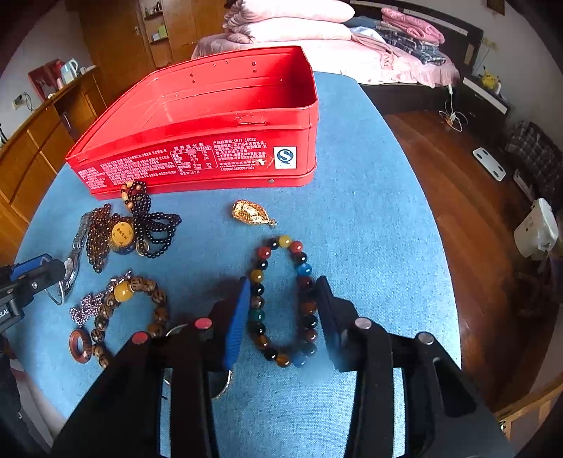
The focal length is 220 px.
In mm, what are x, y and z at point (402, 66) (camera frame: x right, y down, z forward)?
(714, -979, 857)

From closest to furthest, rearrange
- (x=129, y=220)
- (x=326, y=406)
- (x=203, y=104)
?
(x=326, y=406) → (x=129, y=220) → (x=203, y=104)

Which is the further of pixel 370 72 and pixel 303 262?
pixel 370 72

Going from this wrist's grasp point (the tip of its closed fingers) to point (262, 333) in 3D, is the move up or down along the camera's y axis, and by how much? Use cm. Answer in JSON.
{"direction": "down", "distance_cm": 1.9}

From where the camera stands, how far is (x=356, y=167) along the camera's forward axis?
176mm

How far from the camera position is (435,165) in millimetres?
906

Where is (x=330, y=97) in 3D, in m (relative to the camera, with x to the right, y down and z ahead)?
(0.068, -0.187, 0.256)

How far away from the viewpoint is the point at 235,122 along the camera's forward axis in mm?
116

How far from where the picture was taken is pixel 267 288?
12.4 centimetres

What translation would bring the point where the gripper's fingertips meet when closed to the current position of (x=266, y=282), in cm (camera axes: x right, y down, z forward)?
(-1.0, -0.6, -0.3)

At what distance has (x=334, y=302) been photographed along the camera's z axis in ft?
0.293

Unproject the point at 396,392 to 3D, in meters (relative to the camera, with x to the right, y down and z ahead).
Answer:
(0.066, 0.093, 0.085)

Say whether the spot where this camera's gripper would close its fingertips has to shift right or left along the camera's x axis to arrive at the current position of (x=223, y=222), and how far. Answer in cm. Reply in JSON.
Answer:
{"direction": "left", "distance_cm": 4.3}

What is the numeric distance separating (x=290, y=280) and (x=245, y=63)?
1.002 ft

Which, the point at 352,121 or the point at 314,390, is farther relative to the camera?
the point at 352,121

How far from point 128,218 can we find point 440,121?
1.905m

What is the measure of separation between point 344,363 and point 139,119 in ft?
1.166

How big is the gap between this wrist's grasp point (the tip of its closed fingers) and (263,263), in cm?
2.1

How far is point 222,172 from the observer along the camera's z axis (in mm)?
152

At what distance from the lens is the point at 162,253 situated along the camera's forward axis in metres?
0.133

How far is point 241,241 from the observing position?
142mm

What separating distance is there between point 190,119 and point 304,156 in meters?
0.079

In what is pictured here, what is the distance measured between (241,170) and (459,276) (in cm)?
85.8

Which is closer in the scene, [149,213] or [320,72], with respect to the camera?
[149,213]

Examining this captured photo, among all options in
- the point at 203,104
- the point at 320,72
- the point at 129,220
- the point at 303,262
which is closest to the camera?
the point at 303,262

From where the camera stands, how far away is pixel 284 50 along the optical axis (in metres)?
0.226

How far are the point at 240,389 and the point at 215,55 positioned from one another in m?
0.376
